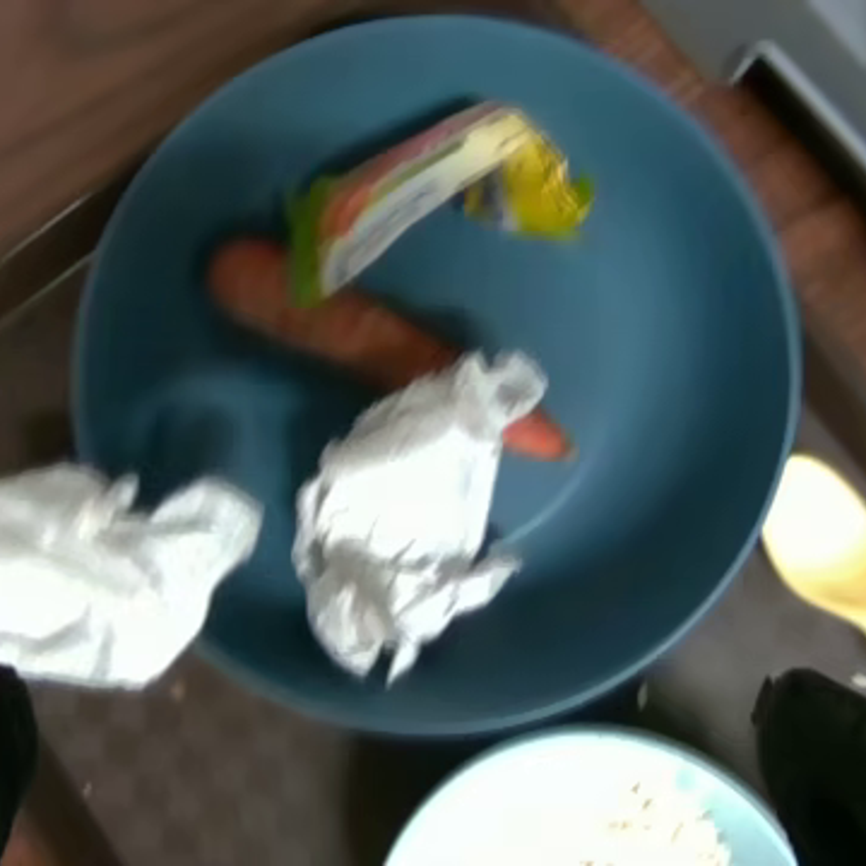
[request] Is the carrot located at (x=347, y=333) rightward of where the gripper currently is? (yes/no)
[reply] no
[request] Would moving the gripper 9 centimetres in its pointing direction leave it still before the carrot located at (x=347, y=333)? (yes/no)
[reply] yes
